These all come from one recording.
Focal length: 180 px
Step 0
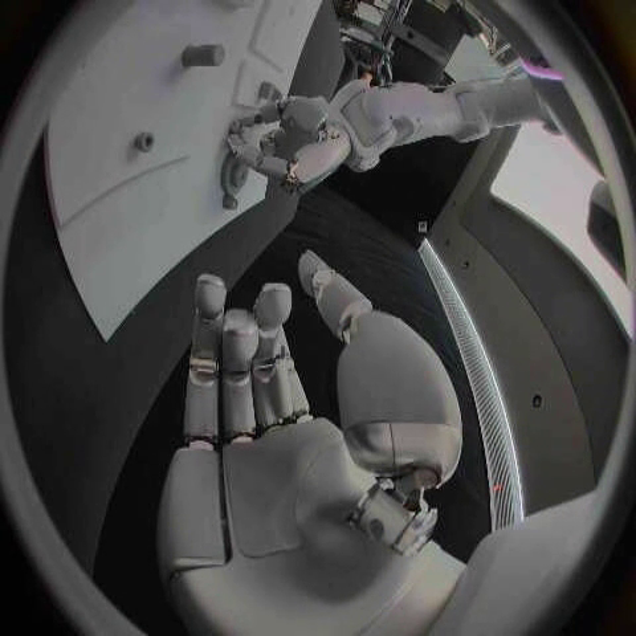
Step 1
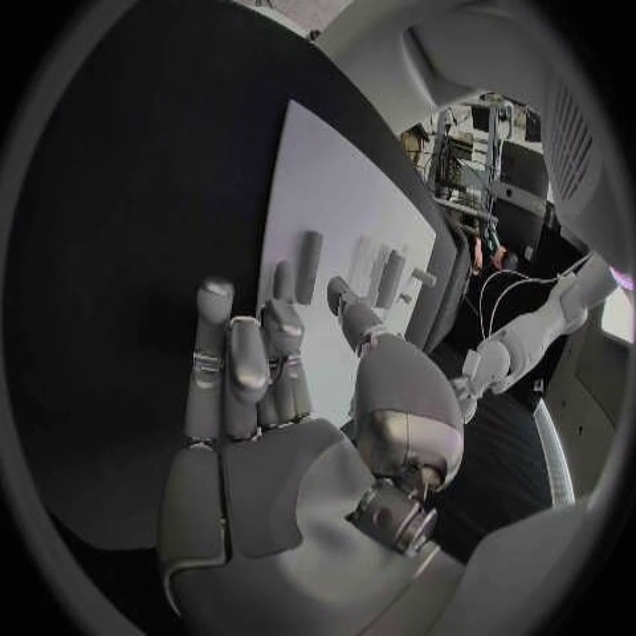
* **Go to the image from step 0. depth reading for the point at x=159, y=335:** 0.21 m
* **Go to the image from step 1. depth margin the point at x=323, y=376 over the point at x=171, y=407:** 0.11 m
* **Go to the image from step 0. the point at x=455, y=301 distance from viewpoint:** 1.71 m
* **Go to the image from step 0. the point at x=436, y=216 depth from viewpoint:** 2.45 m
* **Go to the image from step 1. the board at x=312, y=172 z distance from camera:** 0.13 m
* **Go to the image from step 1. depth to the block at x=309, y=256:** 0.14 m
